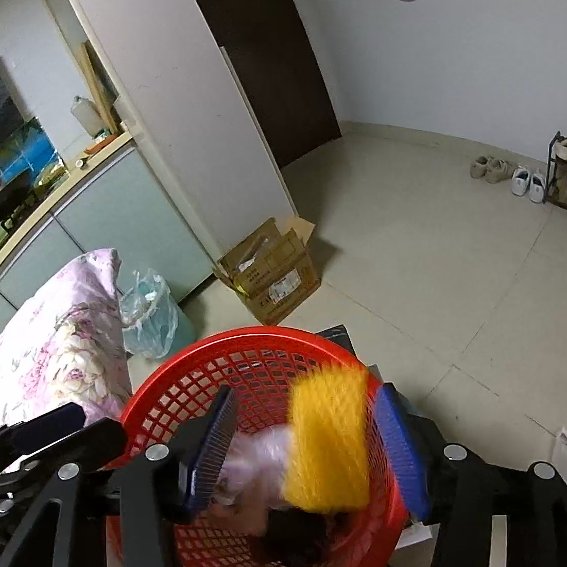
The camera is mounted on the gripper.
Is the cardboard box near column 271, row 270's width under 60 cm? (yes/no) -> Yes
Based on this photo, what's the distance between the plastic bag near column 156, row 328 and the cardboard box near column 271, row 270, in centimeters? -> ~45.7 cm
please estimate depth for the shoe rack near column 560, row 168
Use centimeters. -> ~92.8 cm
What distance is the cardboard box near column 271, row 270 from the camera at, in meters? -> ~1.009 m
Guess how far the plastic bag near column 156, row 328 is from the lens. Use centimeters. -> ~103.0 cm
